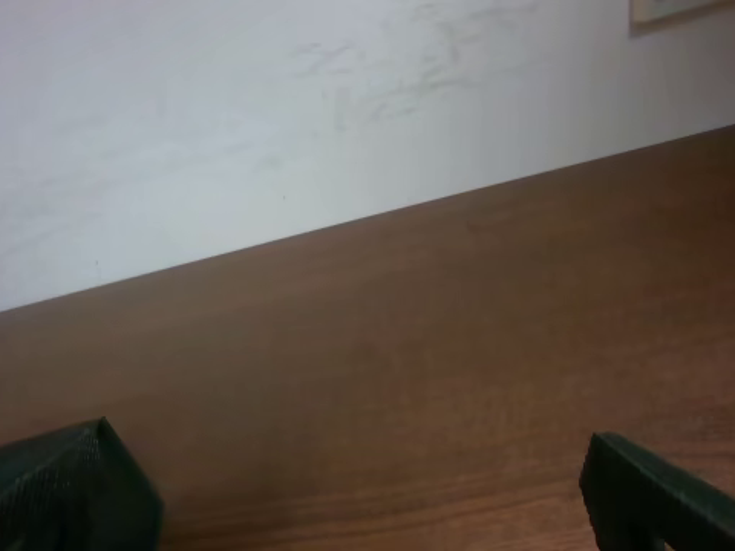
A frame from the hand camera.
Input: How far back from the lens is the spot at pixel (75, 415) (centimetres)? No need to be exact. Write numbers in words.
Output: forty-one centimetres
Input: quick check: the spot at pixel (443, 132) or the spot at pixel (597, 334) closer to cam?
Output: the spot at pixel (597, 334)
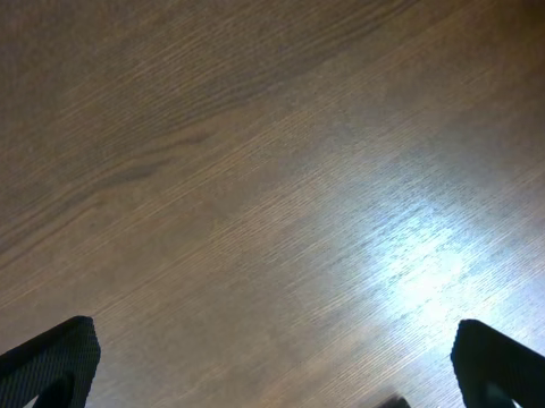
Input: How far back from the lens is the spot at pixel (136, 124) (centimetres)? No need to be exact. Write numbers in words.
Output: twenty-nine centimetres
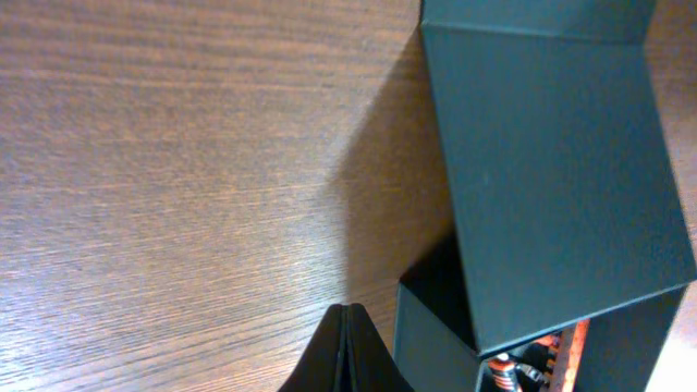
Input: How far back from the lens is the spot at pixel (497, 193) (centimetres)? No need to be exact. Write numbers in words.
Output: twenty centimetres
